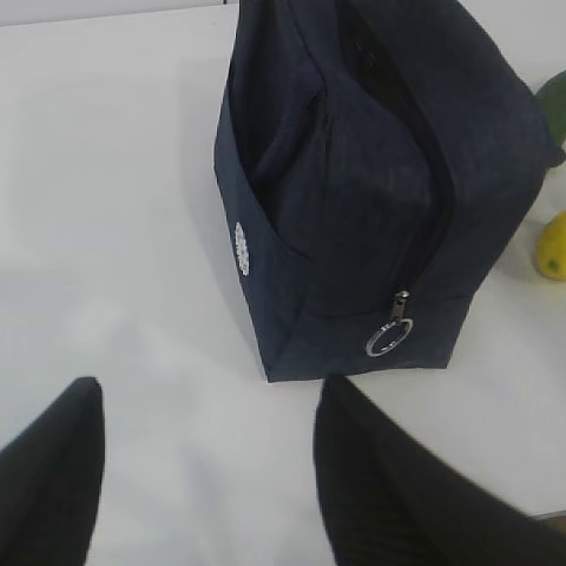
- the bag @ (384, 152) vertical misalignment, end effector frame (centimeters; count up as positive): 3
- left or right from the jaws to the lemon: right
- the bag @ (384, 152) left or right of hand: right
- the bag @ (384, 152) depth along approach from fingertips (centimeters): 15
